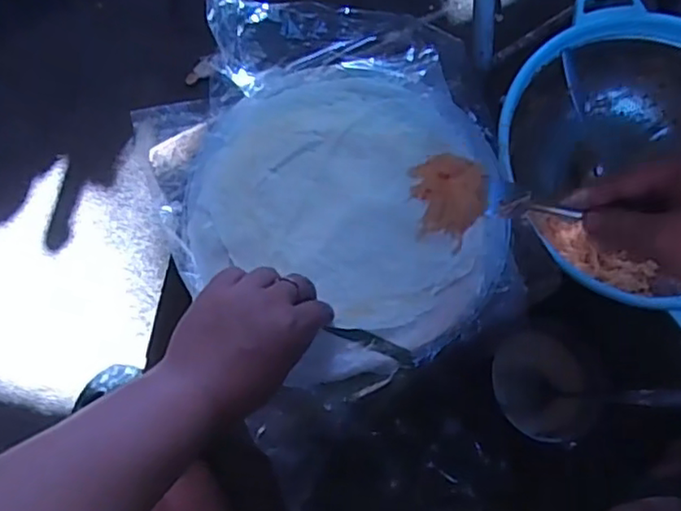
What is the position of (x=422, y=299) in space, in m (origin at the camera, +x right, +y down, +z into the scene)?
(0.060, 0.032, 0.474)

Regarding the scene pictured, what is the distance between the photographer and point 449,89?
53.0cm

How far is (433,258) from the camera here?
0.483 m

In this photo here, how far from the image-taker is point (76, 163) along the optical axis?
2.166 ft

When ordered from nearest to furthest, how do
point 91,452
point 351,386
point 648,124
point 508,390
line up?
point 91,452 < point 351,386 < point 508,390 < point 648,124

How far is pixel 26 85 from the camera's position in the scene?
64.9cm

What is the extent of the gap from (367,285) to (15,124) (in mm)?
409

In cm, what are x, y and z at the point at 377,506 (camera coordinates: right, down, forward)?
(2.9, 19.2, 49.6)

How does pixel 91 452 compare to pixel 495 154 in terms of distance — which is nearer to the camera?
pixel 91 452

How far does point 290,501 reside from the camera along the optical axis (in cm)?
47.1

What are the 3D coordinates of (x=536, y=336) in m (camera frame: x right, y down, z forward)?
(0.179, 0.074, 0.592)

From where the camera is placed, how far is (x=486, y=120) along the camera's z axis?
1.769ft

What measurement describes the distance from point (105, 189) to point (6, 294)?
5.38 inches

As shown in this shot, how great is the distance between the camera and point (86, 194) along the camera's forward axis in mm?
651

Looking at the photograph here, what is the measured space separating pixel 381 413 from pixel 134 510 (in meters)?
0.212

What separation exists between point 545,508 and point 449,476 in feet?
0.364

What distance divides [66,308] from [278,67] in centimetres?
30.1

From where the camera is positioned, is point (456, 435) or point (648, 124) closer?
point (456, 435)

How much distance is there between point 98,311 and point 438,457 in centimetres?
33.8

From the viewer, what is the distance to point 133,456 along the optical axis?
0.309m

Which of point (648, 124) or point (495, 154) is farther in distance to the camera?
point (648, 124)

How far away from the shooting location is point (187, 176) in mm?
500

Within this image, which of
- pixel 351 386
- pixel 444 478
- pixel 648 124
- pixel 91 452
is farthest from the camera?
pixel 648 124
